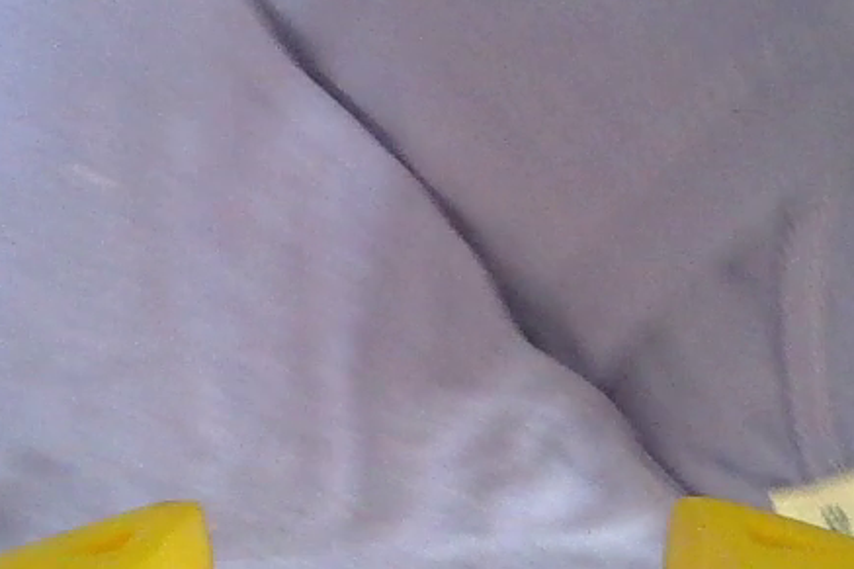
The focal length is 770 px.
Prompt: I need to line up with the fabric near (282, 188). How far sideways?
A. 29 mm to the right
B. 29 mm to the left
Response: B

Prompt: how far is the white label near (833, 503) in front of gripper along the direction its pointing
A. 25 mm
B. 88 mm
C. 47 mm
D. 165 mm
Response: C

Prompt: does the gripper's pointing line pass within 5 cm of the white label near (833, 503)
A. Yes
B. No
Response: B

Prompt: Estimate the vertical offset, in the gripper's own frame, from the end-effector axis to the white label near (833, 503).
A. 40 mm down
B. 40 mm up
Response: A

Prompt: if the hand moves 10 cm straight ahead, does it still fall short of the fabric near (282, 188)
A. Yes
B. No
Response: B

